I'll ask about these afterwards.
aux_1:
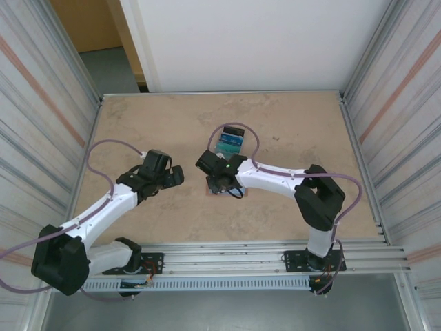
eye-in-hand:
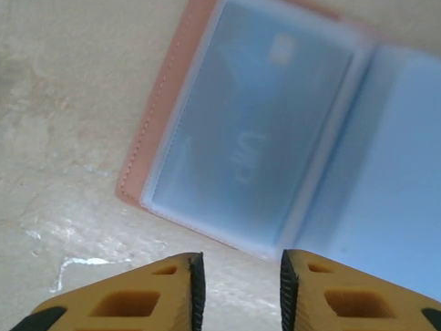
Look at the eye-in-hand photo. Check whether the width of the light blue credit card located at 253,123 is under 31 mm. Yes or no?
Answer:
No
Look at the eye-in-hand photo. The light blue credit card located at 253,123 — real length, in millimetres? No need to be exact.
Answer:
102
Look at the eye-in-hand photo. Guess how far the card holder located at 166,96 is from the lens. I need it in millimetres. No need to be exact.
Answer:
151
